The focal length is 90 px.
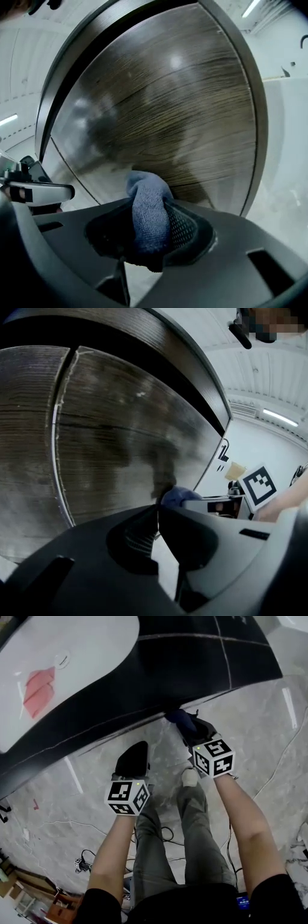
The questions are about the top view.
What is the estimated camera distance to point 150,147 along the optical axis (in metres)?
0.110

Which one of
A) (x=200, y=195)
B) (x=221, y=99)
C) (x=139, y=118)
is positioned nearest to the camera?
(x=221, y=99)

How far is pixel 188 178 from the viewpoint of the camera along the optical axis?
0.372ft

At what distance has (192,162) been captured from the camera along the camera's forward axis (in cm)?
10.2

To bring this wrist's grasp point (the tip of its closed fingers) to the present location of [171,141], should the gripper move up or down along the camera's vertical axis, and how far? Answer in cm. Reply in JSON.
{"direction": "up", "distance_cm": 6.7}

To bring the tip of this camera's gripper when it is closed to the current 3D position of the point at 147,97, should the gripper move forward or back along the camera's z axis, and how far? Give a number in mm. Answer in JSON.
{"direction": "back", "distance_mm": 22}

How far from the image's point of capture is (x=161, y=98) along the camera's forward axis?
0.265 ft

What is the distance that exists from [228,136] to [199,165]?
0.045m

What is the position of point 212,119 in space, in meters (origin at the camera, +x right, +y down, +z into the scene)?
(0.056, -0.033, 0.077)

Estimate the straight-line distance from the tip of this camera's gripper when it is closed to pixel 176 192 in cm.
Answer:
5.2

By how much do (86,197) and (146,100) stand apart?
311mm

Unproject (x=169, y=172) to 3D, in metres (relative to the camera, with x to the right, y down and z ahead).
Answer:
(0.020, 0.024, 0.117)

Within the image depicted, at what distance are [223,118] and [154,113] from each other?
7.0 centimetres

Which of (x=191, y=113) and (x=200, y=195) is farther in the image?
(x=200, y=195)

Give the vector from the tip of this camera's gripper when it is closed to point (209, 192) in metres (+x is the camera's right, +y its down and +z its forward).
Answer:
(0.091, 0.002, 0.008)

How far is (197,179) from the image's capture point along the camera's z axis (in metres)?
0.111

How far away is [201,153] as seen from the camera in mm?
95

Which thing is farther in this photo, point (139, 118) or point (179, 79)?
point (139, 118)

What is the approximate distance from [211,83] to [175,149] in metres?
0.075

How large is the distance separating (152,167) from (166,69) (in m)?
0.112

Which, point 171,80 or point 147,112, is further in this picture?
point 147,112

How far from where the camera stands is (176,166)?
0.110m

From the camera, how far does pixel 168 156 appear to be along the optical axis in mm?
107

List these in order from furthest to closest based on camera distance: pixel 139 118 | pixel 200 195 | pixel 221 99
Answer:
1. pixel 200 195
2. pixel 139 118
3. pixel 221 99

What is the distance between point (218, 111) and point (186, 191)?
0.107 meters

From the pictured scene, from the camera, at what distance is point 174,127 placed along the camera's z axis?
0.092 m

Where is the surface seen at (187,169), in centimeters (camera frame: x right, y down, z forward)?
(4.1, 1.9, 10.8)
